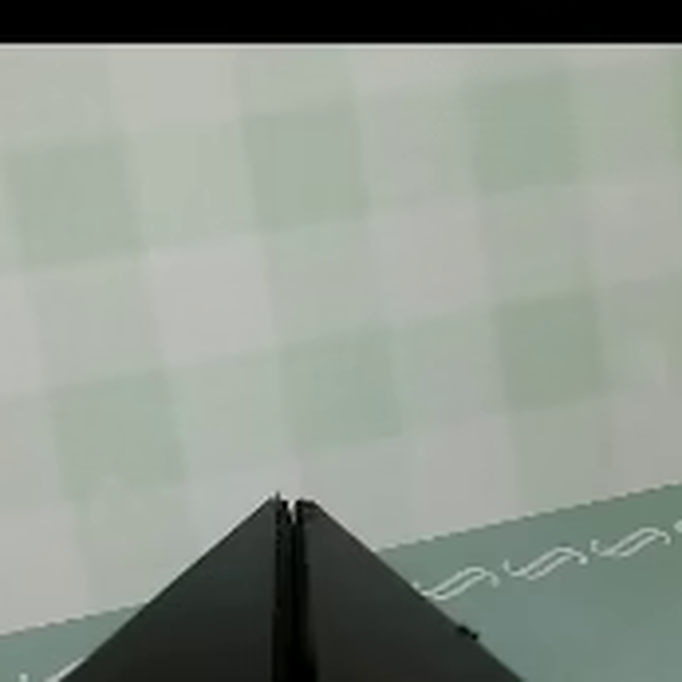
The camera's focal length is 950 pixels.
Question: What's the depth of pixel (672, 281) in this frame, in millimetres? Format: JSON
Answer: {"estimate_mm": 352}

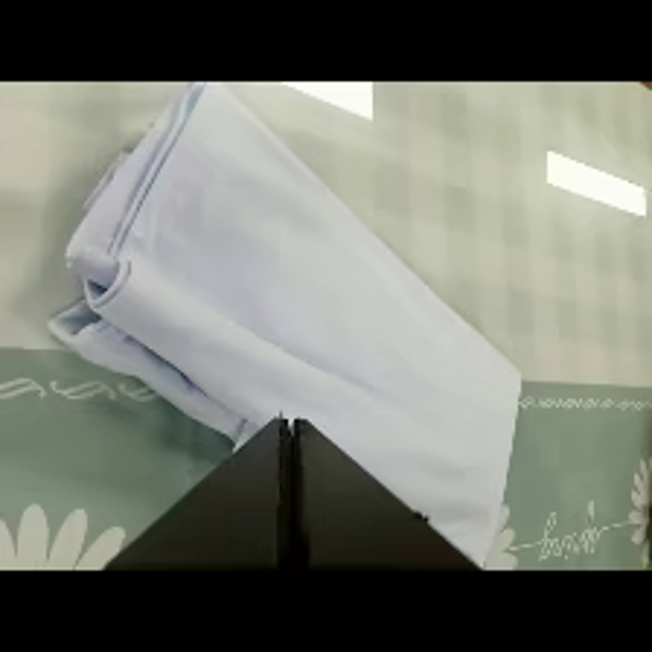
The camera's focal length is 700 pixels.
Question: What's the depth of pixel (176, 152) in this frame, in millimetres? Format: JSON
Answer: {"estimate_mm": 380}

